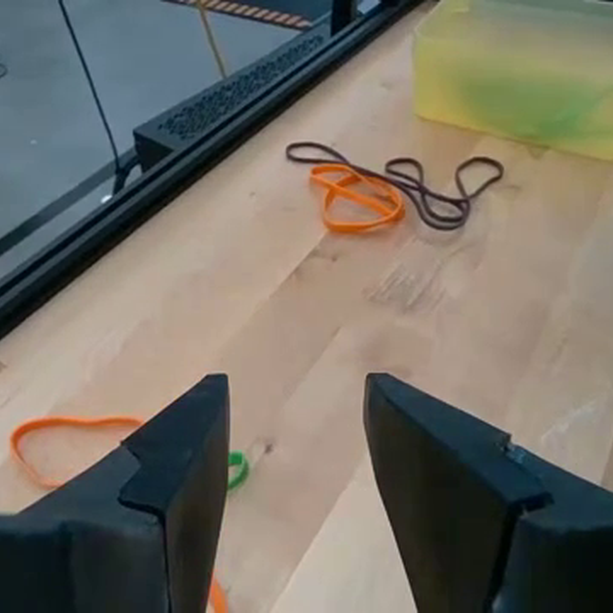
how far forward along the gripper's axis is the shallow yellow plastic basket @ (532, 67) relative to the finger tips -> 0.333 m
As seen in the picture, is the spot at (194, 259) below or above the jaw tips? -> Above
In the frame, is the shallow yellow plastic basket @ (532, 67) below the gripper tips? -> No
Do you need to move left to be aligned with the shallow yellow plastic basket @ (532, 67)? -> No
